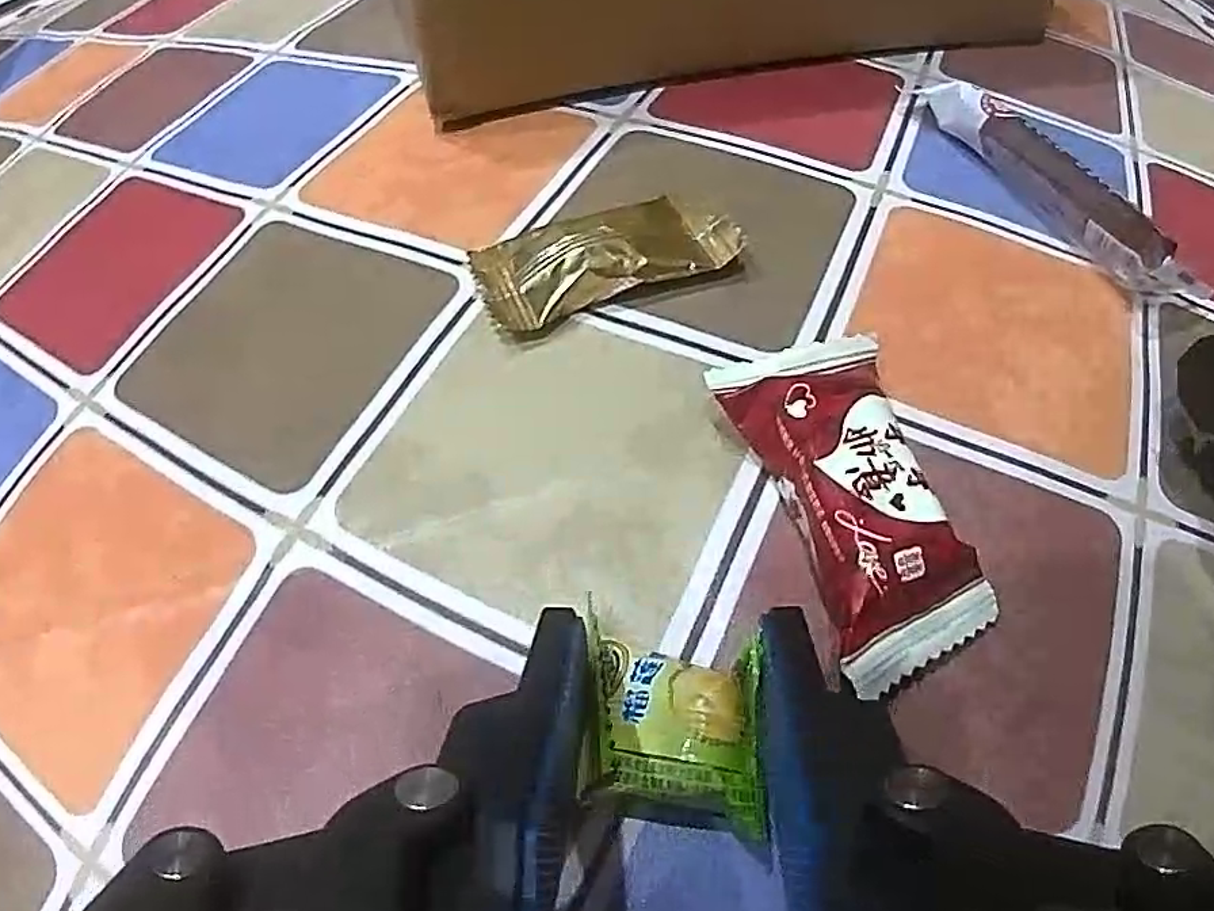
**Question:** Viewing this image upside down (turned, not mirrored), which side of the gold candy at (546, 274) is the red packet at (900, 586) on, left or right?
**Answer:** left

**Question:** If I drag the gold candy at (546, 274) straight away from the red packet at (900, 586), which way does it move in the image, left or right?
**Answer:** left

